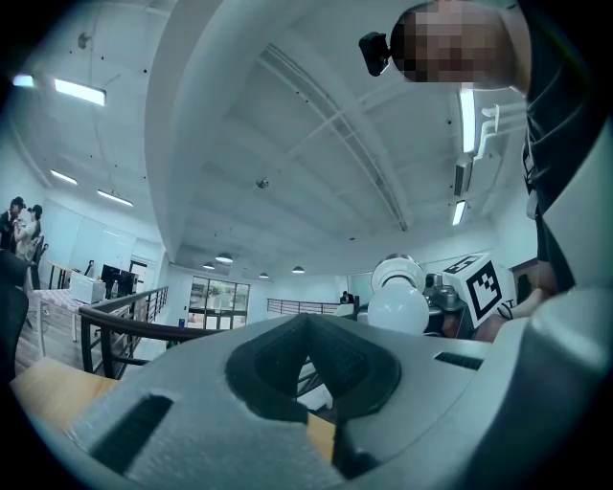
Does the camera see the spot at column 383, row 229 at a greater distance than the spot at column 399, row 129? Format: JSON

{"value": true}

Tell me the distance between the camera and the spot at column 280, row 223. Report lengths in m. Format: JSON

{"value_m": 4.78}

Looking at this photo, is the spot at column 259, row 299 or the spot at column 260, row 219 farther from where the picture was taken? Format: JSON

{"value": "spot at column 259, row 299"}

